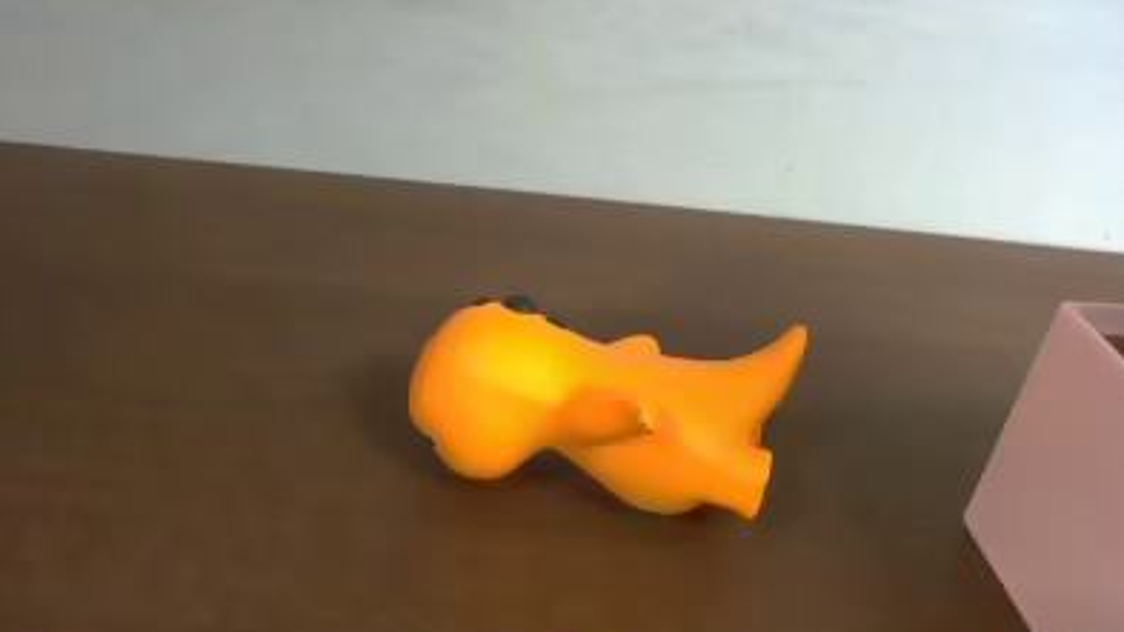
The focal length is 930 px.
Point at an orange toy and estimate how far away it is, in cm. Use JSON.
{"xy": [650, 418], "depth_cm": 32.4}
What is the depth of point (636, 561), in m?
0.34
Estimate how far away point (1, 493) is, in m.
0.34
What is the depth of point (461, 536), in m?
0.35
